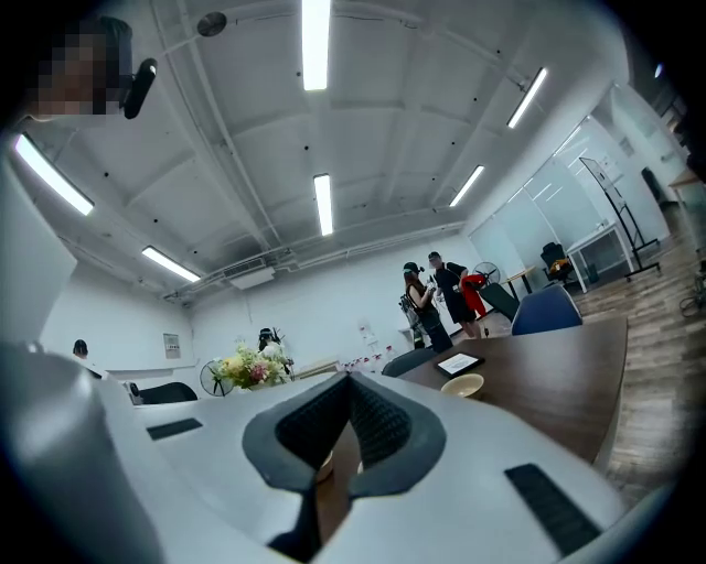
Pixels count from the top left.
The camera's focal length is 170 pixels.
What's the distance to the surface at 235,356 from the camera position?
A. 1.5 ft
B. 3.3 ft
C. 0.3 ft
D. 0.7 ft
Answer:
A. 1.5 ft
Is the surface at 226,221 nearer than 3 ft to the camera or not?
A. No
B. Yes
Answer:
A. No
The surface at 248,207 — depth?
A. 13.6 ft
B. 7.8 ft
Answer:
B. 7.8 ft
Which is at less depth: the surface at 338,210 or the surface at 266,252?
A. the surface at 338,210
B. the surface at 266,252
Answer:
B. the surface at 266,252
Please report the distance between the lens and the surface at 364,199.
A. 11.4 ft
B. 97.5 ft
C. 23.3 ft
D. 47.6 ft
Answer:
A. 11.4 ft
camera to the surface at 314,227 distance pls
A. 6.3 ft
B. 22.5 ft
C. 11.9 ft
Answer:
C. 11.9 ft
